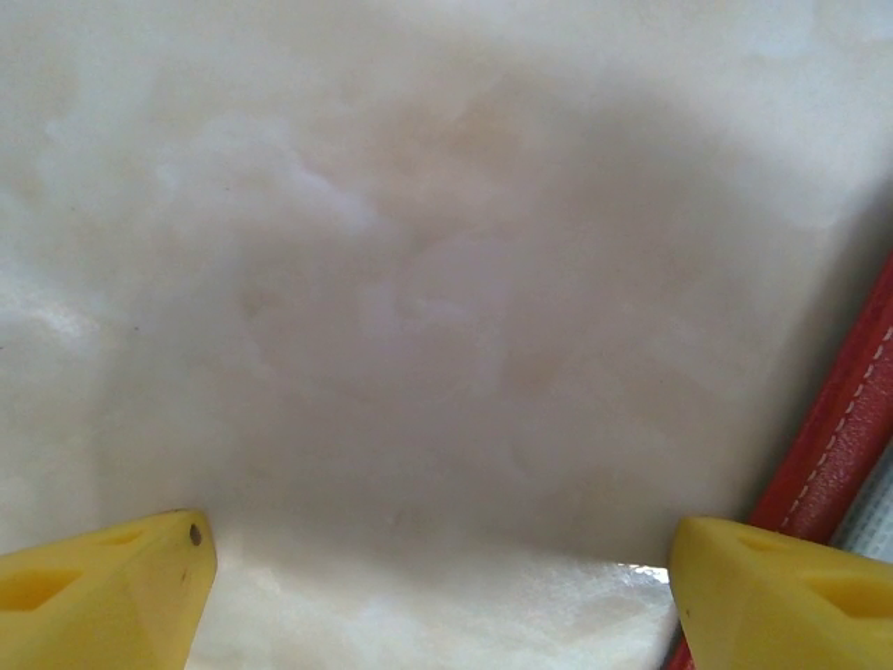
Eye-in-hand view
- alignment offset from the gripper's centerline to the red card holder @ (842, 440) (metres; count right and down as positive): [0.06, -0.02]
